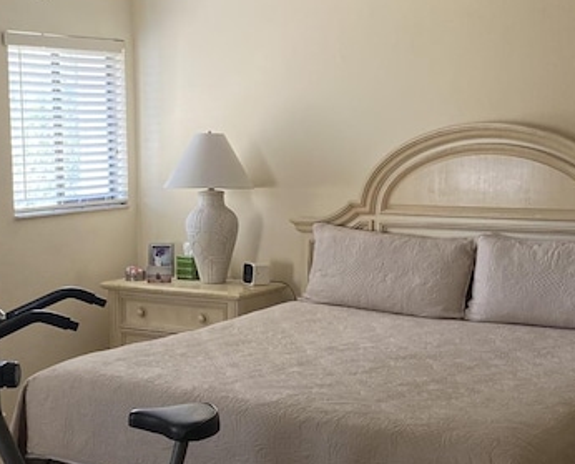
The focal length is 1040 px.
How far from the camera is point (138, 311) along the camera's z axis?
5.37 meters

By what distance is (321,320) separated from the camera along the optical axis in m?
4.56

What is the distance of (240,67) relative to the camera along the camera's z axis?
550 centimetres

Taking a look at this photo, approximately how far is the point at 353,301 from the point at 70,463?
172 cm

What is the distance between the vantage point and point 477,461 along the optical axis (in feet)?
9.19

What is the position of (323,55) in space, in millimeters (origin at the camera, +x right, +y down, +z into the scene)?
(176, -878, 5235)

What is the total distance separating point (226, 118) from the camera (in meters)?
5.58

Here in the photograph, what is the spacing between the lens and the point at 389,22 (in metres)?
5.03

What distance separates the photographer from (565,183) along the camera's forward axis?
15.1 feet

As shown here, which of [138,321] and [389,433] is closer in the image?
[389,433]

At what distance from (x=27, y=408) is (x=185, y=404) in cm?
88

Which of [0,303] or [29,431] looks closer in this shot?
[29,431]

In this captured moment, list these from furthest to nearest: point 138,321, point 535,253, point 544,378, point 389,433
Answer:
point 138,321 > point 535,253 > point 544,378 > point 389,433

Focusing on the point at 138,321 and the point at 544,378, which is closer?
the point at 544,378

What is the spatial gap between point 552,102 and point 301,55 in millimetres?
1301

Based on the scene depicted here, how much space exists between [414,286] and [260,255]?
1.14 m

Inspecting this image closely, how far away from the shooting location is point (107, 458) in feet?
11.2

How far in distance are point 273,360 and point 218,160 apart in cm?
166

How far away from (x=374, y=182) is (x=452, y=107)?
1.66 feet

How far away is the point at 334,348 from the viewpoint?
158 inches

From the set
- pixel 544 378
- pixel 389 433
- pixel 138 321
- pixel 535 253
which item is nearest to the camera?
pixel 389 433

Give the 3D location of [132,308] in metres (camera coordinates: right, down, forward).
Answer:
(-0.81, 0.40, 5.40)

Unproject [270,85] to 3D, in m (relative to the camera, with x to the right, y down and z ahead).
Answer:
(-0.09, -0.76, 5.41)
